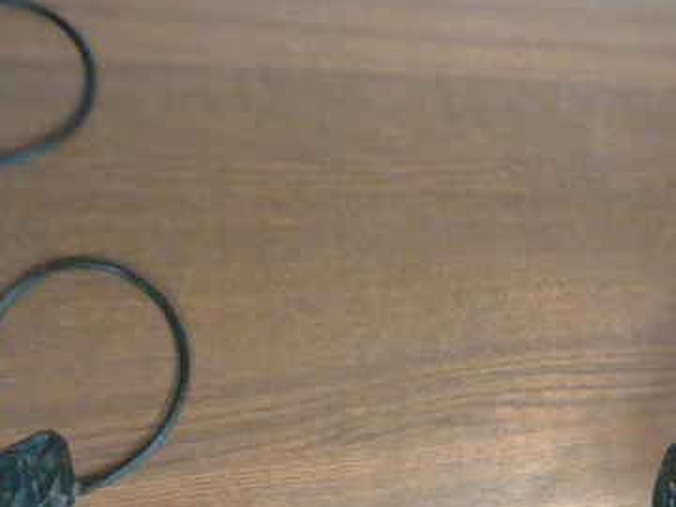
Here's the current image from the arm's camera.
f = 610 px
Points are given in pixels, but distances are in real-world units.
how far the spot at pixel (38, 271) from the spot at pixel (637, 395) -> 40.6 cm
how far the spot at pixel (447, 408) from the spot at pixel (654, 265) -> 21.6 cm
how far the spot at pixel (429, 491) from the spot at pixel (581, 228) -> 23.4 cm
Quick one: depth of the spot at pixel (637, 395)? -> 42.3 cm
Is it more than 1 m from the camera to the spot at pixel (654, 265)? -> no
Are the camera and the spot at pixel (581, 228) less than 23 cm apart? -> no
